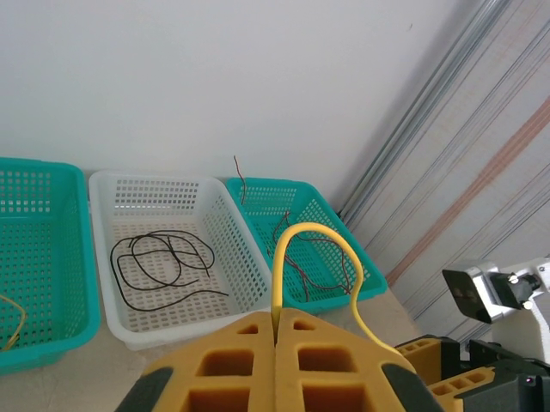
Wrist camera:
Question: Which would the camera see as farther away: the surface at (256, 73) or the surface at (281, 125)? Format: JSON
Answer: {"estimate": "surface at (281, 125)"}

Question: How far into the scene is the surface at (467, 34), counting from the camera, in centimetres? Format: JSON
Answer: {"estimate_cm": 76.4}

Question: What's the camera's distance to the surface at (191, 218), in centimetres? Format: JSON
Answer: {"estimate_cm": 74.7}

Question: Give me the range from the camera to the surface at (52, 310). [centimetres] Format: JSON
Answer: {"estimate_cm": 48.9}

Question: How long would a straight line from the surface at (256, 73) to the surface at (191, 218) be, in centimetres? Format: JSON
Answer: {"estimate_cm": 34.3}

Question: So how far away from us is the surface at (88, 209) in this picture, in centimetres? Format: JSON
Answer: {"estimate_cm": 55.8}

